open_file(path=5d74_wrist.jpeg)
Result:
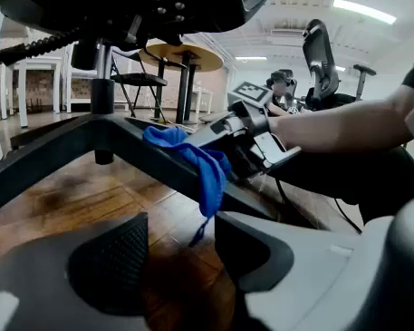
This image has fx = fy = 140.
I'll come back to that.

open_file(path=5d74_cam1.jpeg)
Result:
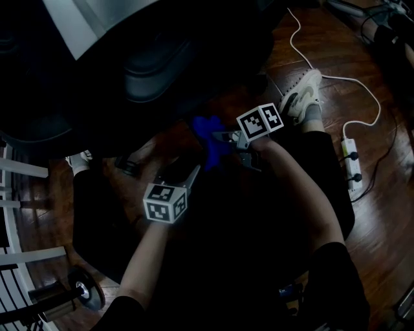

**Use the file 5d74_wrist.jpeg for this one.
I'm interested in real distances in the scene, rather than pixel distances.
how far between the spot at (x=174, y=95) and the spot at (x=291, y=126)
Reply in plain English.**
The estimated distance from the spot at (x=291, y=126) to the spot at (x=174, y=95) is 3799 mm.

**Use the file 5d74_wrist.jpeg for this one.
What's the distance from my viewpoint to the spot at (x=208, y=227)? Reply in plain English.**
The spot at (x=208, y=227) is at a depth of 251 mm.

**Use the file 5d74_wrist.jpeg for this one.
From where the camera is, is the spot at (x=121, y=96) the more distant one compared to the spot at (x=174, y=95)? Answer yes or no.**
no

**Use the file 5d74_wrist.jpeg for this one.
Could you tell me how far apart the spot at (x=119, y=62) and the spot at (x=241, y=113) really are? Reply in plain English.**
The Euclidean distance from the spot at (x=119, y=62) to the spot at (x=241, y=113) measures 2879 mm.

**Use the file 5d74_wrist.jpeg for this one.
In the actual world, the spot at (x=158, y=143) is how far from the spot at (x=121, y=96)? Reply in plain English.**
Between the spot at (x=158, y=143) and the spot at (x=121, y=96), the distance is 2831 mm.

